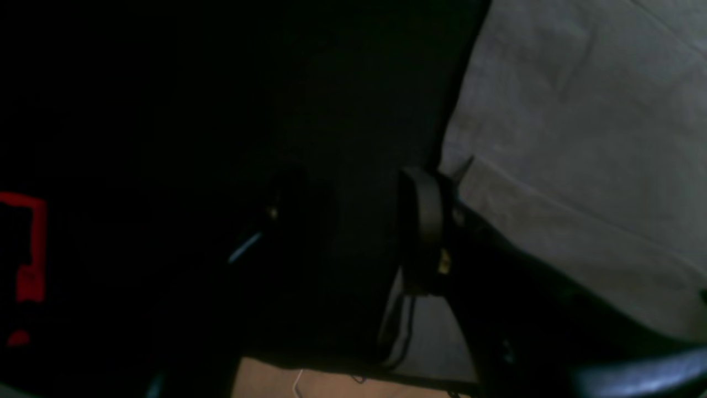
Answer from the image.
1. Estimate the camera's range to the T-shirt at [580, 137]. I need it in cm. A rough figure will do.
The T-shirt at [580, 137] sits about 19 centimeters away.
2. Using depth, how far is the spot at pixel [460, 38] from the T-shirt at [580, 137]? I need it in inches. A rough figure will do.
Just about 4 inches.
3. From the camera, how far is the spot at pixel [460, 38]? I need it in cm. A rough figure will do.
That's 17 centimeters.
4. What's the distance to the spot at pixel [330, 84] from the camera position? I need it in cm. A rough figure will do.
The camera is 16 centimeters from the spot at pixel [330, 84].
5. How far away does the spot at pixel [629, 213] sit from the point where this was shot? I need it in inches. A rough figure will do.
Estimated at 8 inches.
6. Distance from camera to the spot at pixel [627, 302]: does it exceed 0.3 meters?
no
